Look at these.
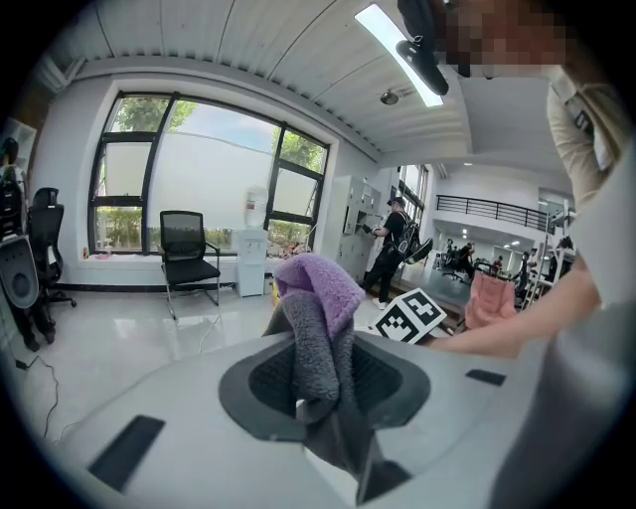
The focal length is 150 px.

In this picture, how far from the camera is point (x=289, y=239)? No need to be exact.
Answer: 2.6 m
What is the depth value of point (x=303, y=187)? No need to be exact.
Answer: 2.5 m
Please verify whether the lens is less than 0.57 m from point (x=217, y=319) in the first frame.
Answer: nope
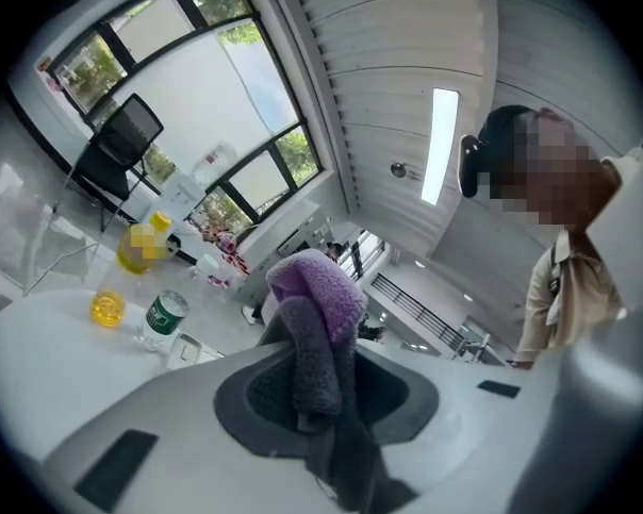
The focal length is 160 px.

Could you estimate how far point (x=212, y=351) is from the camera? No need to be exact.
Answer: 0.3 m
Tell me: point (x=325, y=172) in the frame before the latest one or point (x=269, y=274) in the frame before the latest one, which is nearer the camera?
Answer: point (x=269, y=274) in the frame before the latest one
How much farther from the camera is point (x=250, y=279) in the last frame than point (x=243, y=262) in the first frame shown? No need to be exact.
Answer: 0.5 m
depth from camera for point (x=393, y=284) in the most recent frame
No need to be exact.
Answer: 7.9 m
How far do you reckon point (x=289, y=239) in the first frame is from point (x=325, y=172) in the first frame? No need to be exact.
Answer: 1.4 m
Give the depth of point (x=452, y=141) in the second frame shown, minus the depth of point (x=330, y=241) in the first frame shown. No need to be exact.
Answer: -1.6 m
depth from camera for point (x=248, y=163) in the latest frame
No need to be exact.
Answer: 1.9 m
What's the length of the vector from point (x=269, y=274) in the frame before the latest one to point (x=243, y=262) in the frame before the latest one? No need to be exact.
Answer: 0.5 m
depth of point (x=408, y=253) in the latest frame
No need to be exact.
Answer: 2.9 m
